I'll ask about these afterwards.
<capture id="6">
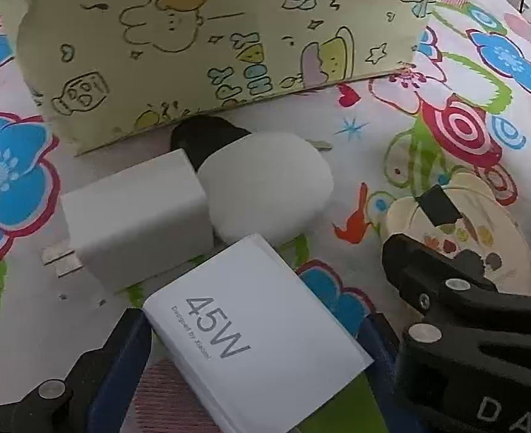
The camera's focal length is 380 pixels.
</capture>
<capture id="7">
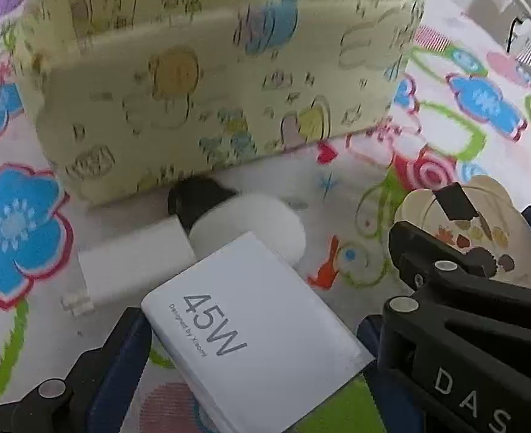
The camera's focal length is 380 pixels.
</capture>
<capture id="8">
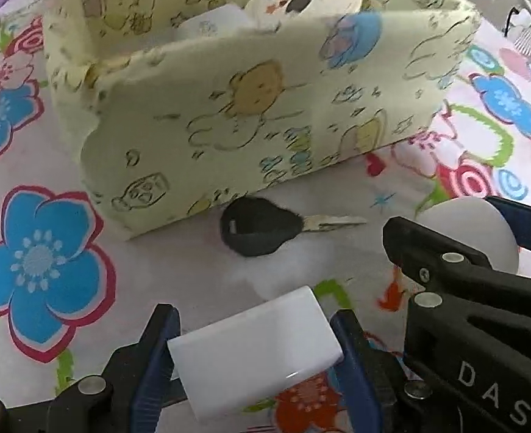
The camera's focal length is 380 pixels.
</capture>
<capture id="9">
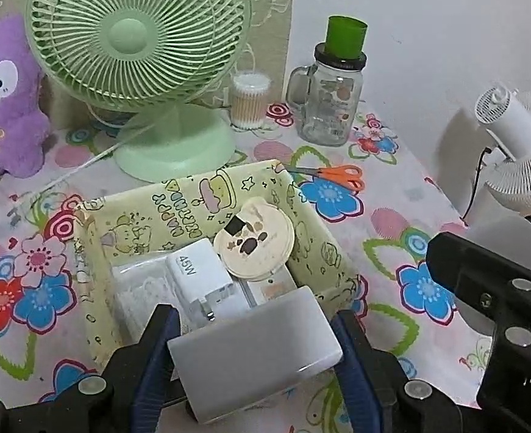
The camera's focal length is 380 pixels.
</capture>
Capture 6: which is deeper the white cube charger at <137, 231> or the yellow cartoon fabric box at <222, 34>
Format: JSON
{"value": "yellow cartoon fabric box"}

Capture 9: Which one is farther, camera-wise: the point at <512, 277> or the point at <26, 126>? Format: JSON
{"value": "point at <26, 126>"}

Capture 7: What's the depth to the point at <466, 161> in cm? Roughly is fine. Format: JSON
{"value_cm": 24}

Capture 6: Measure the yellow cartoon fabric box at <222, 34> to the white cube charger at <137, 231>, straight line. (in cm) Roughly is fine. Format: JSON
{"value_cm": 8}

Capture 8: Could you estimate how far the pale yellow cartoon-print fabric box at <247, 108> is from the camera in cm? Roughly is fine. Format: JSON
{"value_cm": 13}

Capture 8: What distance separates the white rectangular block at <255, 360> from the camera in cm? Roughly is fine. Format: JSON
{"value_cm": 10}

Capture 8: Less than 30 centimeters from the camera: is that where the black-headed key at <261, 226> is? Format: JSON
{"value": true}

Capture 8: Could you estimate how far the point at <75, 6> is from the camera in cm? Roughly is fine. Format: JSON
{"value_cm": 16}

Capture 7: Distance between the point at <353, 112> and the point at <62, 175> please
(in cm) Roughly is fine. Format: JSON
{"value_cm": 16}

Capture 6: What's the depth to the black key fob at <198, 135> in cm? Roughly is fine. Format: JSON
{"value_cm": 17}

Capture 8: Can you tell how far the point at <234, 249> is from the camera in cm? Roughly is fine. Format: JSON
{"value_cm": 18}

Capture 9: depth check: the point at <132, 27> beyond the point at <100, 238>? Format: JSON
{"value": false}

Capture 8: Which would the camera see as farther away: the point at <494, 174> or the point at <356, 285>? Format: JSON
{"value": "point at <494, 174>"}

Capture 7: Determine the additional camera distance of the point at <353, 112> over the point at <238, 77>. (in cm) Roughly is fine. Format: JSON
{"value_cm": 6}

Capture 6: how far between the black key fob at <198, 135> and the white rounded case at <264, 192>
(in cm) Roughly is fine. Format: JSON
{"value_cm": 5}

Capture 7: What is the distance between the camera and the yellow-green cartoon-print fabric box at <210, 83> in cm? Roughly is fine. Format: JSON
{"value_cm": 15}

